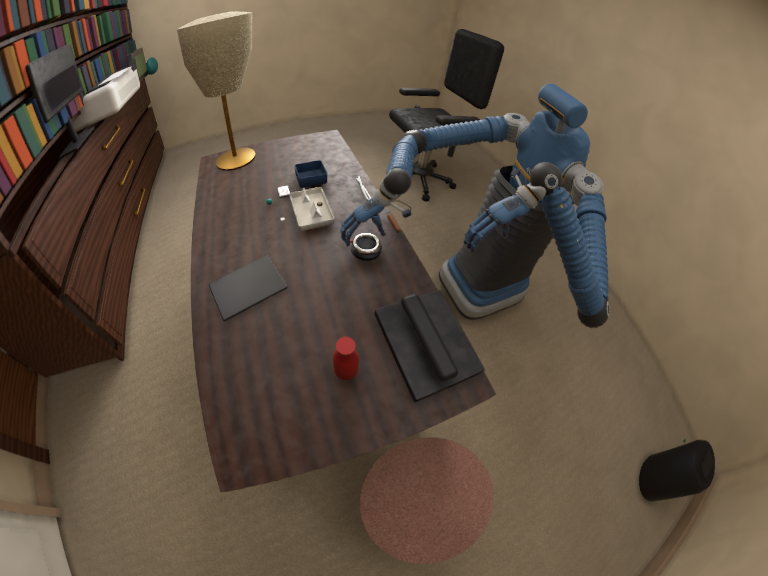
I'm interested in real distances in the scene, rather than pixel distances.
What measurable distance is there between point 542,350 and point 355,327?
4.718 ft

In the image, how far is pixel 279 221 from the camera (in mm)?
1125

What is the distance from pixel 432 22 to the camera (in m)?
2.662

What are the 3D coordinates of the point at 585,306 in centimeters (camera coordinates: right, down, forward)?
(60.7, 5.6, 76.8)

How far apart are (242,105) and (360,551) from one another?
406.1 centimetres

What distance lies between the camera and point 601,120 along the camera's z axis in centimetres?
175.0

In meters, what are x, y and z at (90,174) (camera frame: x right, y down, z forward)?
(-1.806, -0.699, 1.130)

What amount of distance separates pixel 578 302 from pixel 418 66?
12.335 ft

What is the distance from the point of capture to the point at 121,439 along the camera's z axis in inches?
43.28

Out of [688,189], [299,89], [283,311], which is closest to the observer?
[283,311]

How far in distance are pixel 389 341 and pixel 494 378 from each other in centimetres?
105.8

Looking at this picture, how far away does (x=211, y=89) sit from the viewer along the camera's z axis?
0.948 meters

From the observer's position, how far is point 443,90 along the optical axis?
11.532 ft

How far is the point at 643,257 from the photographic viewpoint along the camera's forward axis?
5.853 ft

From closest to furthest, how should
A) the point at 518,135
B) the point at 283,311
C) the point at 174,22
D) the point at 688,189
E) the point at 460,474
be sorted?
1. the point at 283,311
2. the point at 460,474
3. the point at 518,135
4. the point at 688,189
5. the point at 174,22

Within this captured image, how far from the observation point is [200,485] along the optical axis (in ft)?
3.566

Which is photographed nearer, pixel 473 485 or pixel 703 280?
pixel 473 485

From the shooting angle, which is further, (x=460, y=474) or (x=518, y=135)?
(x=518, y=135)

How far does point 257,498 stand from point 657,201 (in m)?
3.161

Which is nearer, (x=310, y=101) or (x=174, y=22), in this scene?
(x=174, y=22)

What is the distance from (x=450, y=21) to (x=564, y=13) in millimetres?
1697

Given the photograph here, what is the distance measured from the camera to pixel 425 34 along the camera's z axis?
2.789 m

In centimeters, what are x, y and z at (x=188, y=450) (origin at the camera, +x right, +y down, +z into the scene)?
(-101.5, 84.3, 117.7)
